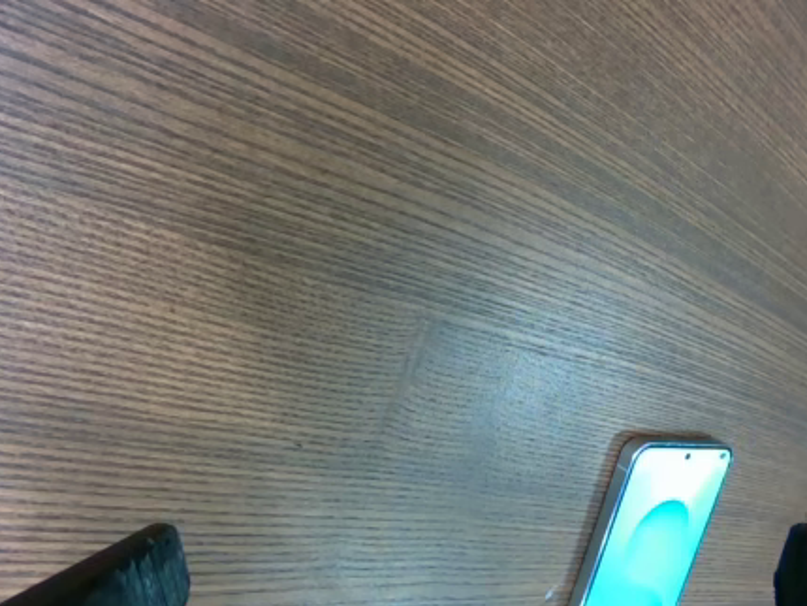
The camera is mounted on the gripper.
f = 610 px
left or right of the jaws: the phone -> right
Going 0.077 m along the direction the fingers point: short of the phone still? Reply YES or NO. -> YES
